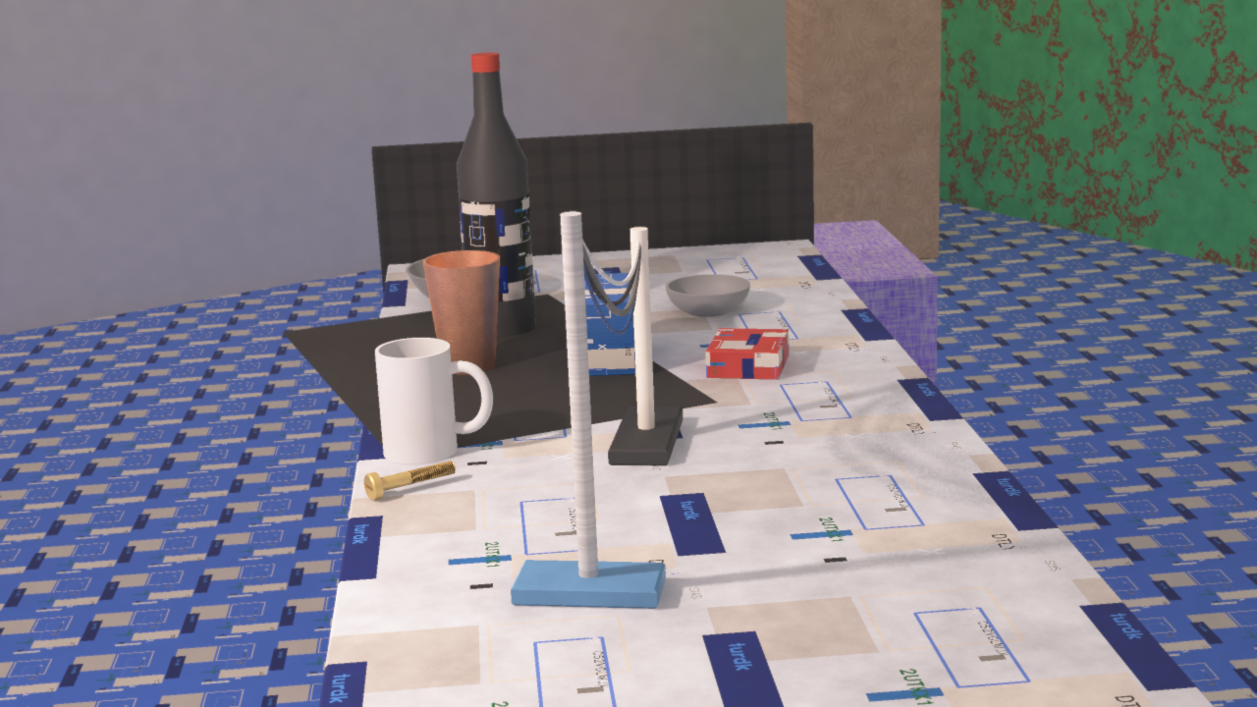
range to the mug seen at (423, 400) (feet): 5.0
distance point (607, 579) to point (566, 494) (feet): 0.7
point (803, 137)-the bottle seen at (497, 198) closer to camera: bottle seen at (497, 198)
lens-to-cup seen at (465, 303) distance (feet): 5.7
